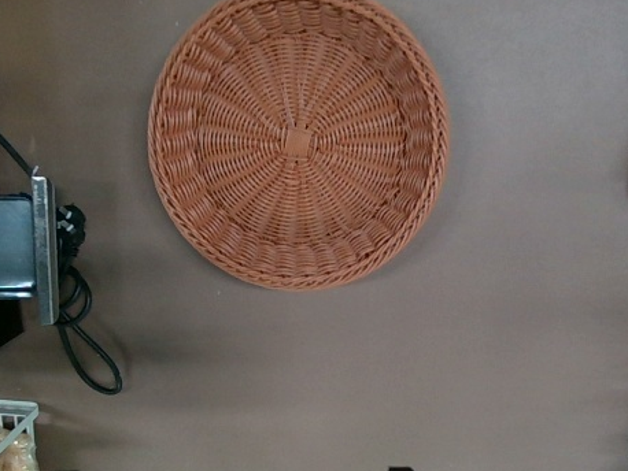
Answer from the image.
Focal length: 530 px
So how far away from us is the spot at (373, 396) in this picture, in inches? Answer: Around 24.7 in
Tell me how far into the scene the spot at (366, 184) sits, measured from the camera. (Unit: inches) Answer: Around 22.4 in
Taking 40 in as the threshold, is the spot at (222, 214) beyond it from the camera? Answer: No
